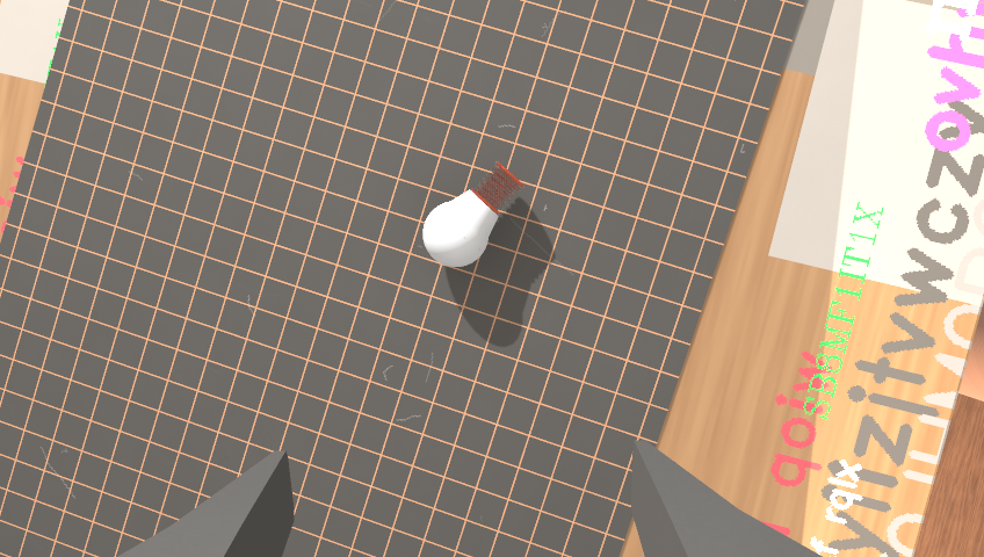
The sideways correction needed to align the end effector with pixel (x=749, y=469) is 0.122 metres to the right.
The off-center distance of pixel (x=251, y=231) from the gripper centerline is 0.104 metres to the left.
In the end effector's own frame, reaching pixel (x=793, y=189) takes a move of 0.140 metres to the right, 0.021 metres up and 0.194 metres forward.
